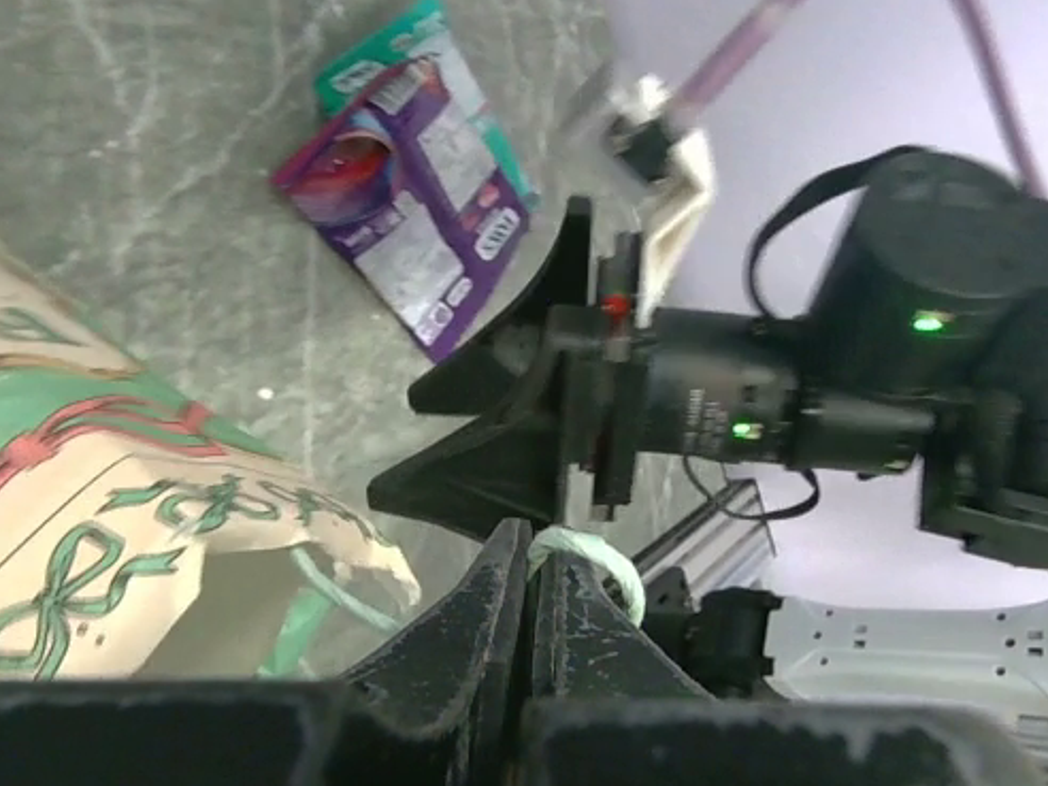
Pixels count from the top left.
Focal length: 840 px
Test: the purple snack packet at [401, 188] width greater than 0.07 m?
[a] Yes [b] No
a
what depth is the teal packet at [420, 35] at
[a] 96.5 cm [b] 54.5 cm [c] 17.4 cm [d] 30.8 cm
b
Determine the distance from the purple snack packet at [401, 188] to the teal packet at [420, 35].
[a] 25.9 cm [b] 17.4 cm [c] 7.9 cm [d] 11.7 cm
d
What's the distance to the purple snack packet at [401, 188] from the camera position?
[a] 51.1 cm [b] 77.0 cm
a
